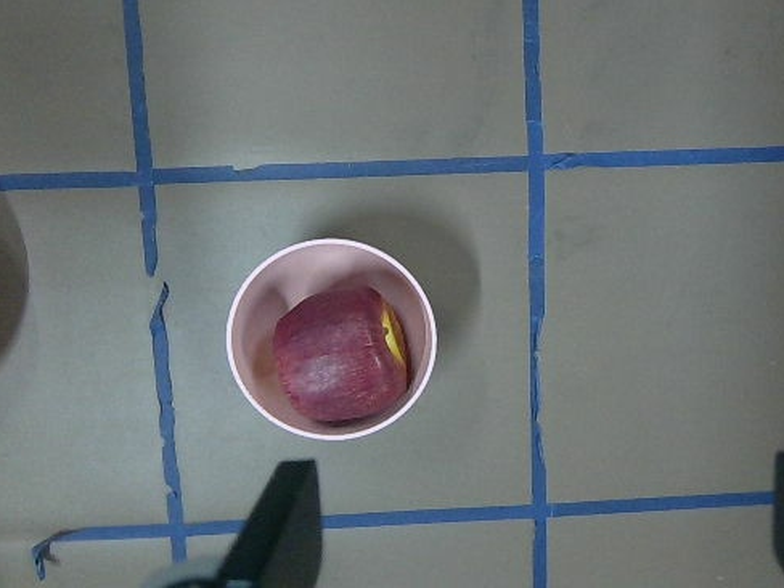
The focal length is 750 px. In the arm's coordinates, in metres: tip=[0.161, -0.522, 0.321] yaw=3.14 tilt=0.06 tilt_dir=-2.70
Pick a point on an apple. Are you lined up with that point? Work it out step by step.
Apple: pixel (341, 355)
Spot straight below the gripper: (482, 257)
Gap right in the picture: about -0.084 m
Gap up in the picture: about -0.045 m
Picture right, in the arm's axes = (cos(yaw), sin(yaw)) = (cos(3.14), sin(3.14)) = (-1.000, 0.002)
Picture up, in the arm's axes = (-sin(yaw), cos(yaw)) = (-0.002, -1.000)
Move = gap right * picture right + gap up * picture up = -0.084 * (-1.000, 0.002) + (-0.045) * (-0.002, -1.000) = (0.084, 0.045) m
New position = tip + move = (0.161, -0.522) + (0.084, 0.045) = (0.245, -0.477) m
Length of the move = sqrt(0.084^2 + 0.045^2) = 0.095 m
Lined up (within 0.02 m)? 0.095 >= 0.02, so no
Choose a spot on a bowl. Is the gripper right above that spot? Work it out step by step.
Bowl: pixel (254, 302)
Spot straight below the gripper: (482, 257)
Gap right in the picture: about -0.136 m
Gap up in the picture: about -0.016 m
Picture right, in the arm's axes = (cos(yaw), sin(yaw)) = (cos(3.14), sin(3.14)) = (-1.000, 0.002)
Picture up, in the arm's axes = (-sin(yaw), cos(yaw)) = (-0.002, -1.000)
Move = gap right * picture right + gap up * picture up = -0.136 * (-1.000, 0.002) + (-0.016) * (-0.002, -1.000) = (0.136, 0.016) m
New position = tip + move = (0.161, -0.522) + (0.136, 0.016) = (0.297, -0.506) m
Length of the move = sqrt(0.136^2 + 0.016^2) = 0.137 m
Lined up (within 0.02 m)? 0.137 >= 0.02, so no
